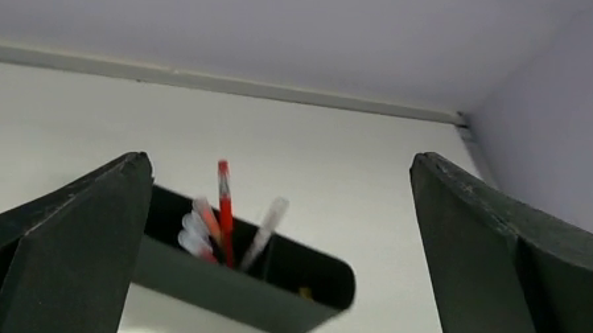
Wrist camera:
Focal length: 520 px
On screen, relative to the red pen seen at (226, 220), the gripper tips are higher.
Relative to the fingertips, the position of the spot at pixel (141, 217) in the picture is lower.
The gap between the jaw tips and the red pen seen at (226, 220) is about 31.9 cm.
